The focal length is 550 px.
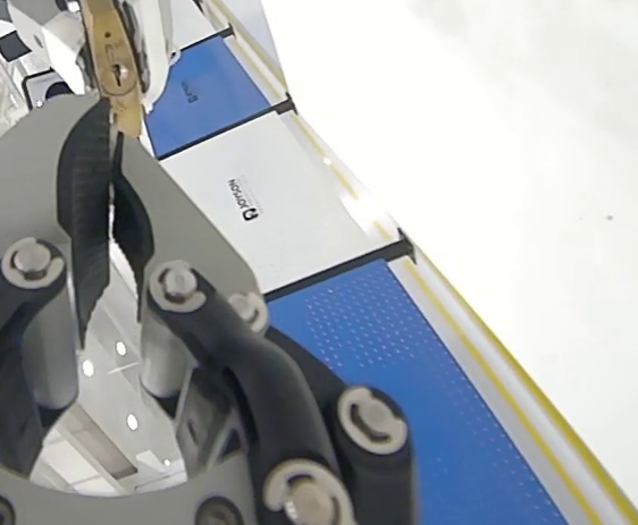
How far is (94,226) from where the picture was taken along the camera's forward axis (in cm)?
10.5

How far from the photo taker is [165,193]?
10.7 centimetres

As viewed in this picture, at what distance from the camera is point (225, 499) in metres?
0.069

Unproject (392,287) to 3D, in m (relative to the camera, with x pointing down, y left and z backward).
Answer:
(0.101, -0.310, -2.743)

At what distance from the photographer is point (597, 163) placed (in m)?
0.284

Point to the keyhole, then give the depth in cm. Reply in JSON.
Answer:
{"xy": [117, 72], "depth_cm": 14.6}

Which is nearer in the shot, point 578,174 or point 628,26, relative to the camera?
point 628,26

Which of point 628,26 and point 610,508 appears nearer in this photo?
point 628,26

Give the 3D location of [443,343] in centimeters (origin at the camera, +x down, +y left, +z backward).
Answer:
(30.4, -46.8, -254.5)

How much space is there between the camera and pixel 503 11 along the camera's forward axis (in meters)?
0.282

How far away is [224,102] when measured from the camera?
3946 mm

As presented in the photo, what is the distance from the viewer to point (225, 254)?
10.0 centimetres

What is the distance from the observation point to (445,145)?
415 millimetres

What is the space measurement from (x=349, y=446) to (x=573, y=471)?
232.0 cm

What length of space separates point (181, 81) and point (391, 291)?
2.528m

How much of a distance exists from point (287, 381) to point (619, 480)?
1.291 feet

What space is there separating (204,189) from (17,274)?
340.6 centimetres

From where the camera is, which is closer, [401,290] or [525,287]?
[525,287]
